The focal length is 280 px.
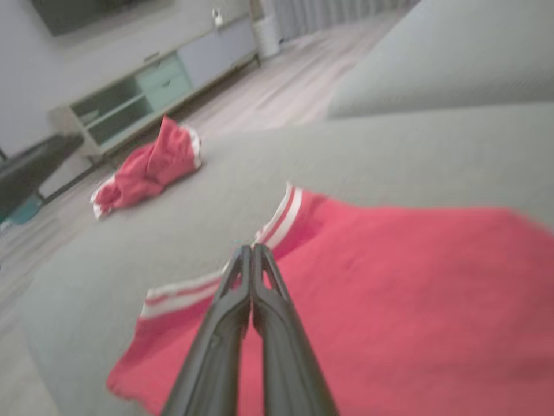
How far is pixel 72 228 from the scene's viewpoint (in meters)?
1.468

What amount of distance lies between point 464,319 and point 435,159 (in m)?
0.184

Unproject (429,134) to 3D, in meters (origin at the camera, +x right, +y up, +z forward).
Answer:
(0.157, 0.075, 0.315)

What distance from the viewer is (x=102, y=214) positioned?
45.7 centimetres

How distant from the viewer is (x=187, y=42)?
2.383 m

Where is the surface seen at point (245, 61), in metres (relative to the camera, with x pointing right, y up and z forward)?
(-0.329, 1.489, 2.990)

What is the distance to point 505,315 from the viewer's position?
0.121 metres

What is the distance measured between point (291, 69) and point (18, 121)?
2.109m

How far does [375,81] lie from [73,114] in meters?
1.921

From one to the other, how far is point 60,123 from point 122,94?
1.599 feet

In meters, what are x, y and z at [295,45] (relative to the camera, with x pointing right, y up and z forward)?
(0.198, 1.854, 3.427)

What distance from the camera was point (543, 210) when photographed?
0.192 metres

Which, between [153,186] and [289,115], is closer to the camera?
[153,186]

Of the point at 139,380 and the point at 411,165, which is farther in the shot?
the point at 411,165

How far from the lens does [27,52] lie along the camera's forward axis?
5.851 feet

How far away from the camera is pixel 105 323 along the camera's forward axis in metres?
0.261

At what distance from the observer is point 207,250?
0.279 meters

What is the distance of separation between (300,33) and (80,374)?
4.374m

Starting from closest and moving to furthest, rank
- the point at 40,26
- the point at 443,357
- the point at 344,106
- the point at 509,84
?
the point at 443,357
the point at 509,84
the point at 344,106
the point at 40,26

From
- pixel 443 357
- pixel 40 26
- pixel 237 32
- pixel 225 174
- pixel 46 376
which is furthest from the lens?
pixel 237 32

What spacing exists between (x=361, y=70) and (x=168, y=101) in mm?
2033

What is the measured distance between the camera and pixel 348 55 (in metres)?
2.263

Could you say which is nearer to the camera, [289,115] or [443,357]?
[443,357]
